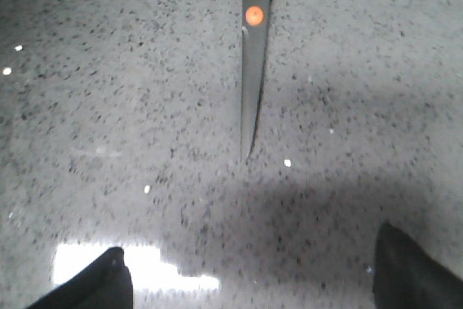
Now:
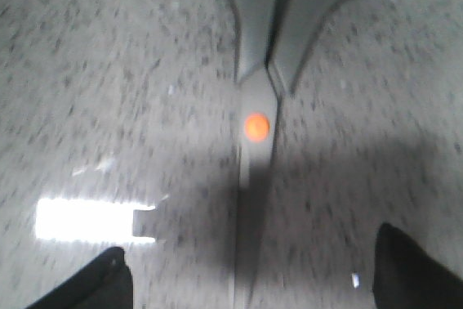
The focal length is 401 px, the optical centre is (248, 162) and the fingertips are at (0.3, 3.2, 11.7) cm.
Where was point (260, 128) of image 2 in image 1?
[257, 16]
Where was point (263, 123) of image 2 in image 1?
[259, 12]
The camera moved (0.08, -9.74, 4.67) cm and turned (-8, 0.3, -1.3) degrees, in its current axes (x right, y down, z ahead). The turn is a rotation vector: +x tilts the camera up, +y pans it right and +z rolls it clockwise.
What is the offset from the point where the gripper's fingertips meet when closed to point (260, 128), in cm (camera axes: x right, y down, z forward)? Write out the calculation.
In image 1: (257, 16)
Lens distortion: small
With the camera's turn undone = (257, 16) rotated by (8, -0.3, 1.3) degrees = (260, -51)
Disparity in y = -51 - 128 = -179 px
Pixels from centre = -51 - 162 = -213 px
Depth = (focal length * move down - pixels from centre * move ahead) / disparity = (401 * (-9.74) - (-213) * 4.67) / (-179) = (-3905.74 - (-994.71)) / (-179) = -2911.03 / (-179) = 16.3 cm
Right of the camera = (x - centre x) * depth / focal length = (260 - 248) * 16.3 / 401 = 0.5 cm
Down from the camera = (y - centre y) * depth / focal length = (128 - 162) * 16.3 / 401 = -1.4 cm
From the fingertips = (right, down, depth) - fingertips = (0.5, -1.4, 16.3) - (0.3, 3.2, 11.7) = (0.2, -4.6, 4.6) cm
If I closed now, would that point be between the fingertips? no
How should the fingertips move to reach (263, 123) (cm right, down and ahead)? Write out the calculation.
In image 1: (259, 12)
Lens distortion: small
With the camera's turn undone = (259, 12) rotated by (8, -0.3, 1.3) degrees = (262, -55)
Disparity in y = -55 - 123 = -178 px
Pixels from centre = -55 - 162 = -217 px
Depth = (focal length * move down - pixels from centre * move ahead) / disparity = (401 * (-9.74) - (-217) * 4.67) / (-178) = (-3905.74 - (-1013.39)) / (-178) = -2892.35 / (-178) = 16.2 cm
Right of the camera = (x - centre x) * depth / focal length = (263 - 248) * 16.2 / 401 = 0.6 cm
Down from the camera = (y - centre y) * depth / focal length = (123 - 162) * 16.2 / 401 = -1.6 cm
From the fingertips = (right, down, depth) - fingertips = (0.6, -1.6, 16.2) - (0.3, 3.2, 11.7) = (0.3, -4.8, 4.5) cm
If I closed now, would that point be between the fingertips? no
